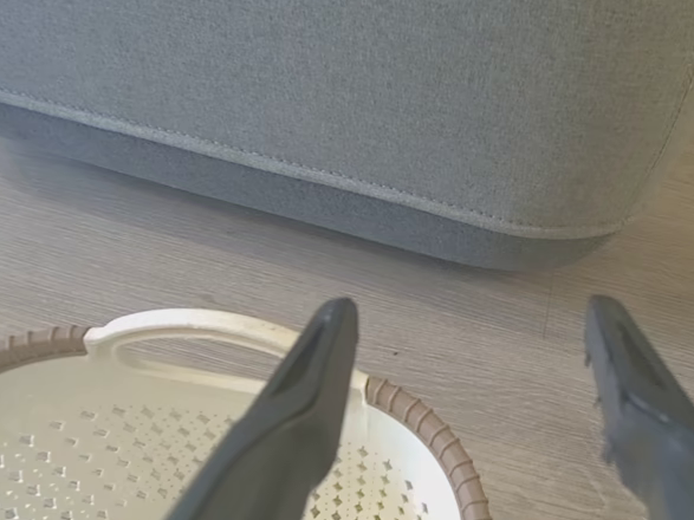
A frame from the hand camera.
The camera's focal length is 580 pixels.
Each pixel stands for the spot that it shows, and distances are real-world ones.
From pixel <343, 136> to pixel <443, 84> it is 7.4 cm.
Seen from the camera, pixel <283, 177> lies at a depth of 40.0 cm.
Relative to the camera, pixel <309, 199> is deeper than pixel <323, 62> by 10.2 cm.
From the lens, pixel <443, 84> is about 29.0 cm away.
In this image, the depth of pixel <454, 481> is roughly 21.5 cm.
Seen from the camera, of pixel <17, 353> and pixel <343, 136> the further one is pixel <343, 136>.
